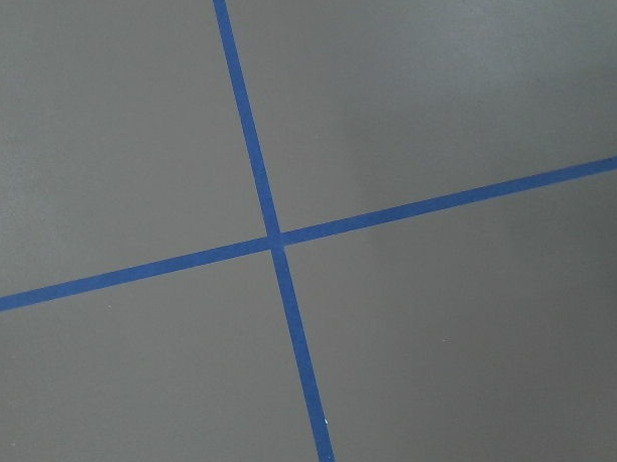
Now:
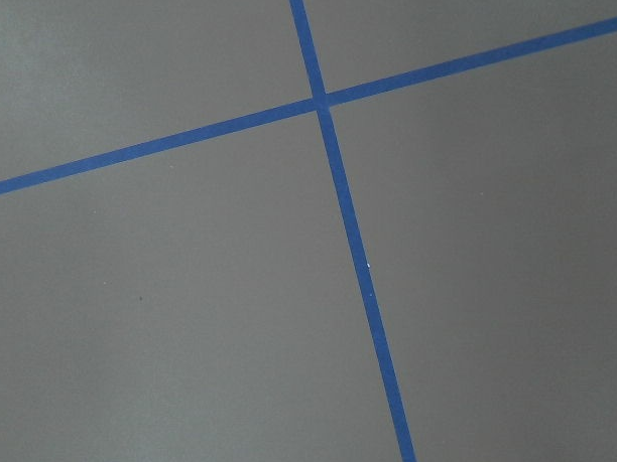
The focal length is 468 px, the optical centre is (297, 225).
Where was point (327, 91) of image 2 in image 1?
[282, 230]
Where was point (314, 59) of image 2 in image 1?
[269, 199]
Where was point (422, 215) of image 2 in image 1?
[383, 364]
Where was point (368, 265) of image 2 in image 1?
[326, 421]
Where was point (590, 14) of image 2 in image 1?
[530, 167]
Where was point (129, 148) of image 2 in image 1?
[64, 284]
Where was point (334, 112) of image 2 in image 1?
[288, 251]
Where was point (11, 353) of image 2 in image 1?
out of view
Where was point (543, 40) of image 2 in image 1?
[490, 189]
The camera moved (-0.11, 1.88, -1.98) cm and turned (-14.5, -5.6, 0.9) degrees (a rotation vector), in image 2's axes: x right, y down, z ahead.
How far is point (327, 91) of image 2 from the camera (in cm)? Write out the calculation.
In image 1: (282, 230)
Lens distortion: small
Without the rotation = (282, 230) rotated by (14.5, 5.6, -0.9) degrees = (327, 109)
Parallax in y = 109 - 91 = 18 px
Pixels from centre = 109 - 225 = -116 px
Depth = (focal length * move down - pixels from centre * move ahead) / parallax = (468 * 1.88 - (-116) * (-1.98)) / 18 = (879.84 - 229.68) / 18 = 650.16 / 18 = 36.1 cm
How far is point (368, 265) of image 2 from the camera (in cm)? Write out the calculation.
In image 1: (326, 421)
Lens distortion: small
Without the rotation = (326, 421) rotated by (14.5, 5.6, -0.9) degrees = (371, 293)
Parallax in y = 293 - 265 = 28 px
Pixels from centre = 293 - 225 = 68 px
Depth = (focal length * move down - pixels from centre * move ahead) / parallax = (468 * 1.88 - 68 * (-1.98)) / 28 = (879.84 - (-134.64)) / 28 = 1014.48 / 28 = 36.2 cm
